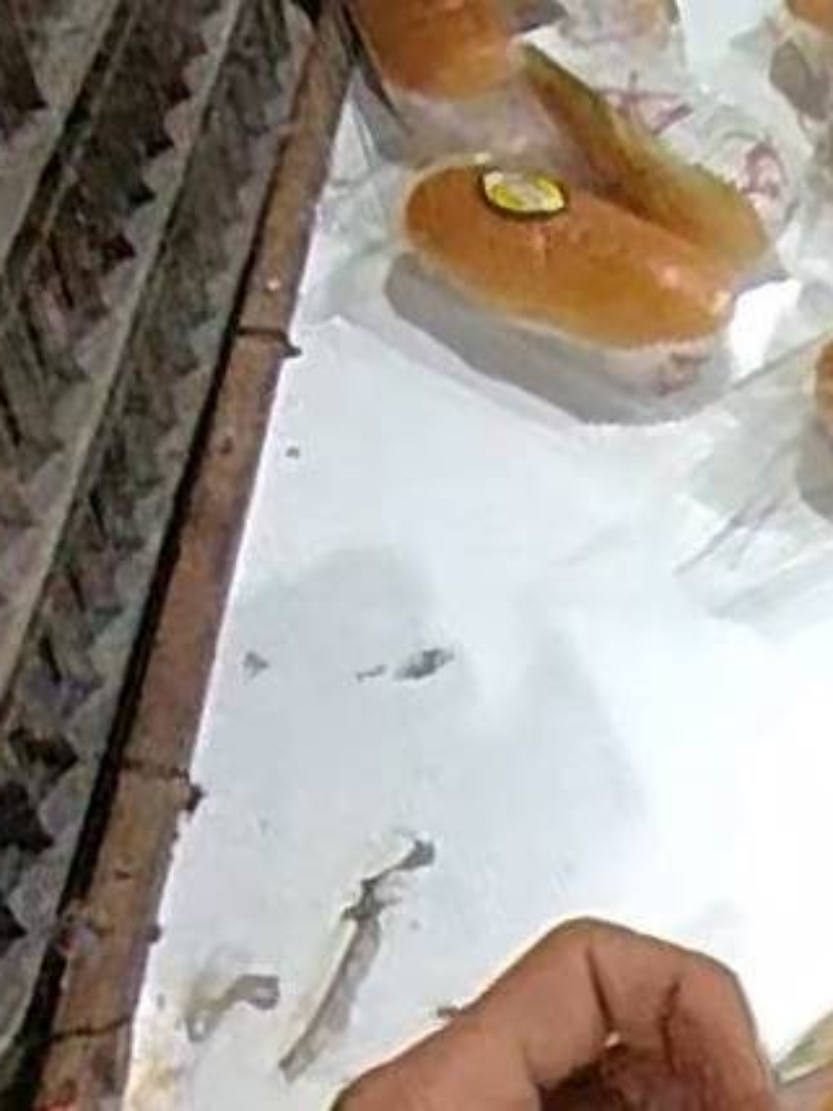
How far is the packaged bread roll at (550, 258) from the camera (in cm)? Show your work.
Endpoints: (409, 189), (721, 335)
Physical size: about 13.7 cm
Size in pixels = sqrt((721 - 409)^2 + (335 - 189)^2) = 344 px
Focal length: about 1670 px
Depth = focal length * physical size / size in pixels = 1670 * 13.7 / 344 = 66.5 cm
